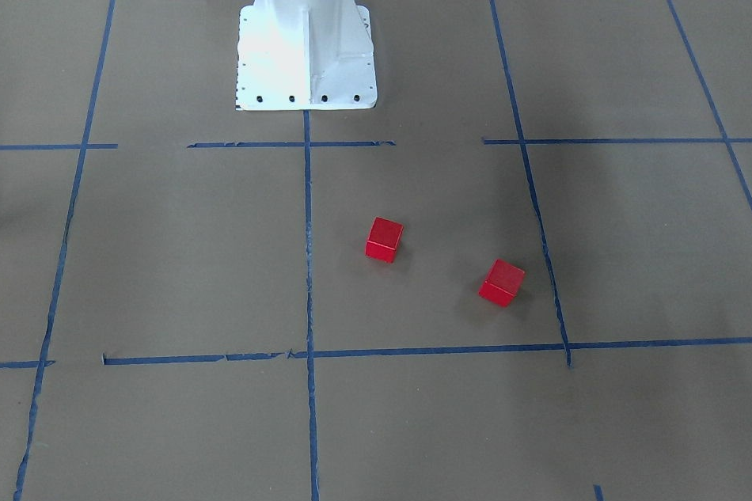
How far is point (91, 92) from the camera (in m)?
1.02
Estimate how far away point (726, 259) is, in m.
0.94
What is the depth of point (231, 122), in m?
1.01
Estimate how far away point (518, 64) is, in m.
1.10
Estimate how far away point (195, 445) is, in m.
0.78
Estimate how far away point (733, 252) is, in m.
0.94
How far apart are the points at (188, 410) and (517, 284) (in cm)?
53.3
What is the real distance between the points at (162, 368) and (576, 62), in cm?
99.1
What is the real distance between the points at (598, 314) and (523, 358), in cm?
15.2
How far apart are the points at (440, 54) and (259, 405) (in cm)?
78.5
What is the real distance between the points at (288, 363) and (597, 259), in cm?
54.6
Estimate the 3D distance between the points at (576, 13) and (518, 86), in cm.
27.5
